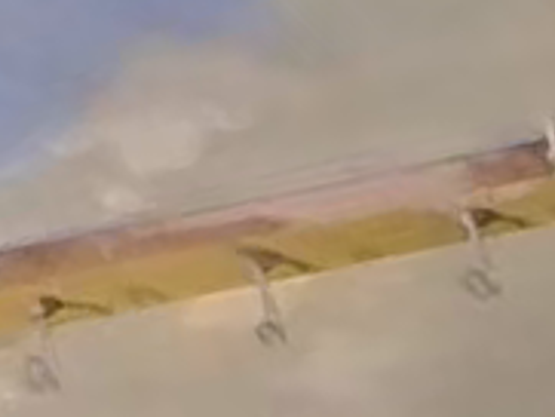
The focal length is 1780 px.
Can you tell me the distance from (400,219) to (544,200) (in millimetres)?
58

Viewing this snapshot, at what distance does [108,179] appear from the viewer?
680mm

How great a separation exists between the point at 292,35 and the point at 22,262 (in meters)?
0.161

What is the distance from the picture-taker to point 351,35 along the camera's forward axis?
630mm

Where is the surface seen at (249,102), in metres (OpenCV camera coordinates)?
(-0.010, -0.039, 0.659)

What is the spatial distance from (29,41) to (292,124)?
0.375 ft

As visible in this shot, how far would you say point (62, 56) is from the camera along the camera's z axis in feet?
2.023

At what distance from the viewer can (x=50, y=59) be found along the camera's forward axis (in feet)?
2.021

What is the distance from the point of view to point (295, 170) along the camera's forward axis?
0.694 m

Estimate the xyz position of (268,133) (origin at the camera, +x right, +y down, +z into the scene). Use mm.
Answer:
(-3, -28, 676)

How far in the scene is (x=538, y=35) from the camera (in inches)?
25.12

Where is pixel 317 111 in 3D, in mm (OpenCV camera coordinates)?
(15, -36, 669)

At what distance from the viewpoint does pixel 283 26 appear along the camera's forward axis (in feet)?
2.026

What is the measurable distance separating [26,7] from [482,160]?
19.9cm

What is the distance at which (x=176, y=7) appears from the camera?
23.68 inches

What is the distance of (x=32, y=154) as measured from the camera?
66.2 cm
